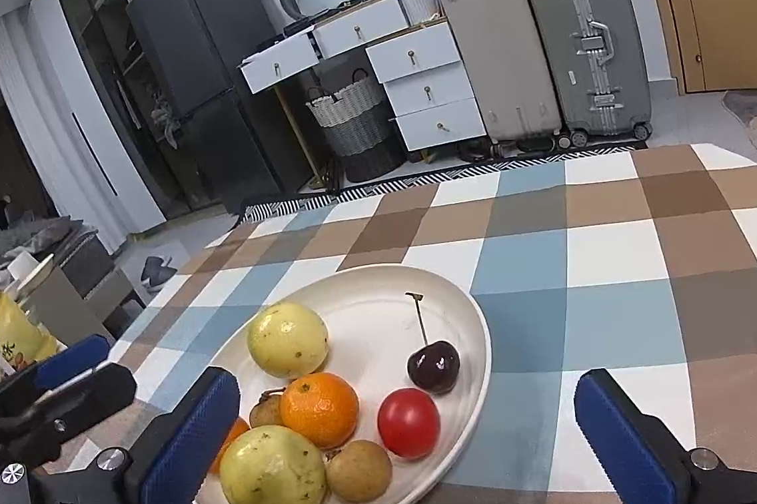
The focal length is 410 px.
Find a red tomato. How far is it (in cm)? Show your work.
Location: (408, 416)
Edges: (377, 423), (440, 423)
Span in the image = 440 - 377 = 63 px
Actual span ≈ 3.3 cm
Depth = focal length * actual span / span in the image = 410 * 3.3 / 63 = 21.5 cm
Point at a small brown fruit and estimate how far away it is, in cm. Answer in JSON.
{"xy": [360, 470], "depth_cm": 18.9}
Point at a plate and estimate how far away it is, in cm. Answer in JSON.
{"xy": [367, 311], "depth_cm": 33.6}
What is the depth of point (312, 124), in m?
2.334
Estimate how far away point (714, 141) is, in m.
1.342
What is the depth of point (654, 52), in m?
1.749
